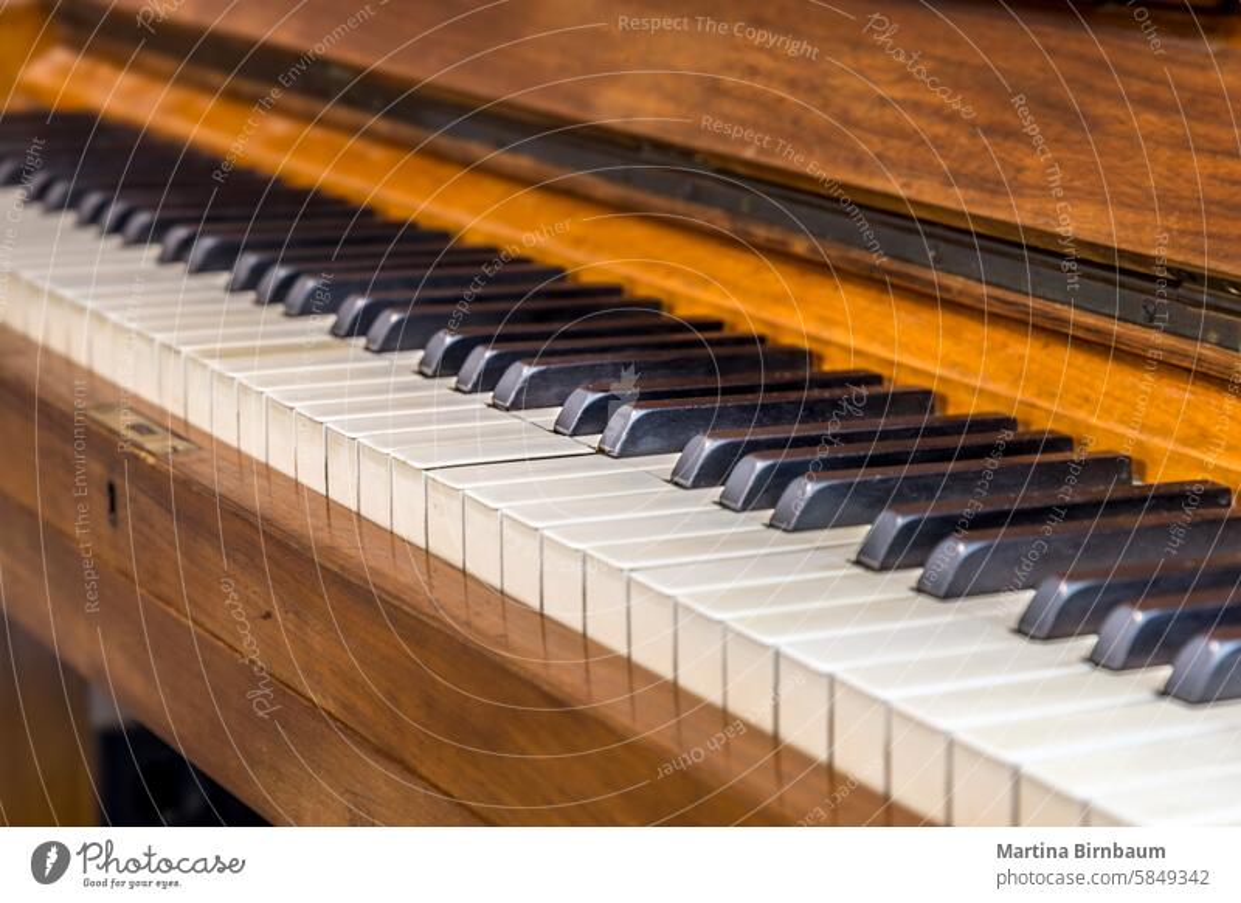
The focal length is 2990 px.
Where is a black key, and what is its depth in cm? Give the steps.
Pixel: (1018, 509)
Endpoints: (863, 540), (1226, 487)
Size in pixels = sqrt((1226 - 863)^2 + (540 - 487)^2) = 367 px
Actual size: about 7.3 cm
Distance = focal length * actual size / size in pixels = 2990 * 7.3 / 367 = 59.5 cm
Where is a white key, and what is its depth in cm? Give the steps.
Pixel: (985, 709)
Endpoints: (889, 765), (1168, 669)
Size in pixels = sqrt((1168 - 889)^2 + (765 - 669)^2) = 295 px
Actual size: about 5.1 cm
Distance = focal length * actual size / size in pixels = 2990 * 5.1 / 295 = 51.7 cm
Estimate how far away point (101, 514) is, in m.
0.81
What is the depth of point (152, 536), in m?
0.77
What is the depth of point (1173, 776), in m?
0.50
